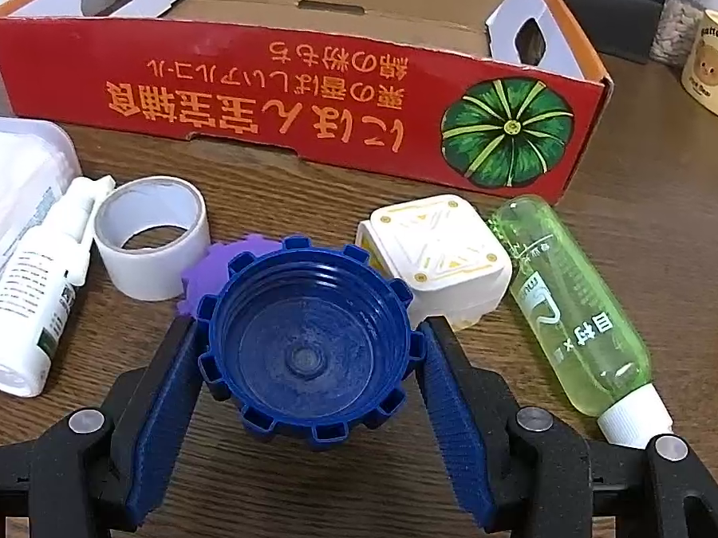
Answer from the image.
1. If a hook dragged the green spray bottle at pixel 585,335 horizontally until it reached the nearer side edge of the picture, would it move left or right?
right
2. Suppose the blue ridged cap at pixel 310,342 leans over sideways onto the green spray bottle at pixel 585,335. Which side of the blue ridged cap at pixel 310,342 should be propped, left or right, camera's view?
right
